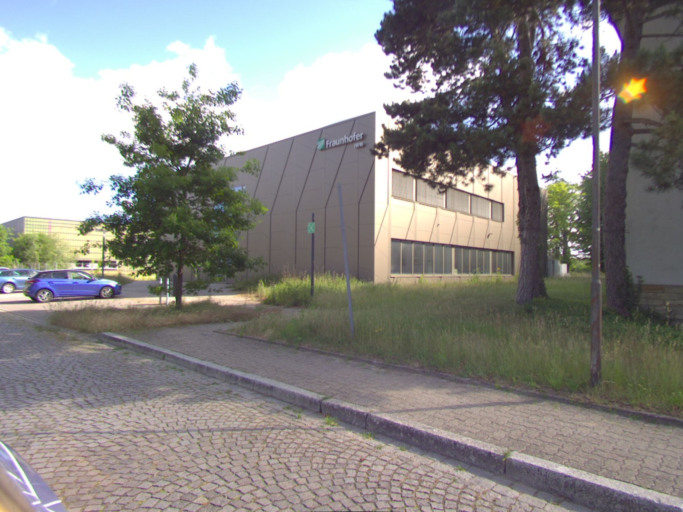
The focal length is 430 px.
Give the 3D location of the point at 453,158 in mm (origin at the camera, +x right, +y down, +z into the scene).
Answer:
(2709, -2291, 10234)

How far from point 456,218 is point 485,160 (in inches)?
861

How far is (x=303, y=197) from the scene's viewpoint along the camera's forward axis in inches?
1094

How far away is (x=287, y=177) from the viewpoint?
2894 cm

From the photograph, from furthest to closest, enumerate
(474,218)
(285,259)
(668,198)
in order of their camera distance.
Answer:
1. (474,218)
2. (285,259)
3. (668,198)

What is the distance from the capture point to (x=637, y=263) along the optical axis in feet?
49.4

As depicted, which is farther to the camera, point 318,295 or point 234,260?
point 318,295

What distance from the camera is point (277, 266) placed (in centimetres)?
2922

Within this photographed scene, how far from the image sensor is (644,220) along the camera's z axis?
14.9 metres

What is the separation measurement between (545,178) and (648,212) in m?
9.14

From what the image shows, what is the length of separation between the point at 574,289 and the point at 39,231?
294 feet

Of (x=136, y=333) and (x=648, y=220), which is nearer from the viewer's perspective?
(x=136, y=333)

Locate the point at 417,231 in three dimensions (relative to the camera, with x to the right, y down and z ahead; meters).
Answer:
(4.82, -1.55, 26.87)

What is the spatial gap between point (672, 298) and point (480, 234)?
18888mm

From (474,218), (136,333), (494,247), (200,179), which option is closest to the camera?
(136,333)

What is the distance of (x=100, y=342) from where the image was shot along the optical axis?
9.33m

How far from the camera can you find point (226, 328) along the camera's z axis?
33.9 ft

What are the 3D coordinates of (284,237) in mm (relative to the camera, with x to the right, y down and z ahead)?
(-3769, -1237, 28725)

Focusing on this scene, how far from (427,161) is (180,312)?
27.0ft

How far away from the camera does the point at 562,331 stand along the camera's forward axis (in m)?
8.54

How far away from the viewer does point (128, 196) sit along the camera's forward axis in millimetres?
12004

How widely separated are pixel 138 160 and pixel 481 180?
28.4 feet

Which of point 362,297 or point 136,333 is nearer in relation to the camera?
point 136,333
